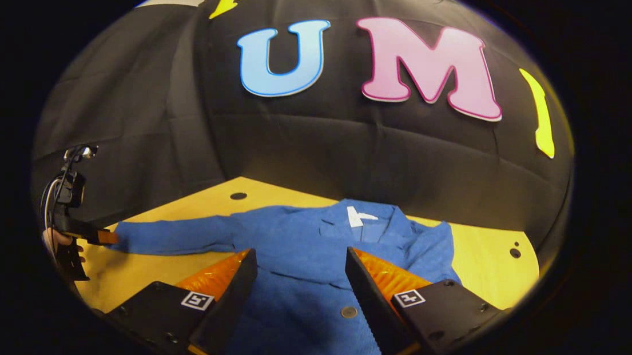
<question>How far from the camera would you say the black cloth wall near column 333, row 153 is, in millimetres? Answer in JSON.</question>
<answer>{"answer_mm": 488}</answer>
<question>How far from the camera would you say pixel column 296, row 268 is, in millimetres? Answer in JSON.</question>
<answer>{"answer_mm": 264}</answer>
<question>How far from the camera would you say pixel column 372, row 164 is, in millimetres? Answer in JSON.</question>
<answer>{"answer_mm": 456}</answer>
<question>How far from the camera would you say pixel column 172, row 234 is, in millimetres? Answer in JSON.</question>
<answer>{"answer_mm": 286}</answer>
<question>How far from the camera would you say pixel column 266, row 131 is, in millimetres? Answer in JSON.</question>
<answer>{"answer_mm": 544}</answer>
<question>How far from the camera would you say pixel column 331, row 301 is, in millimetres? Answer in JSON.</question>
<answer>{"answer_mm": 204}</answer>
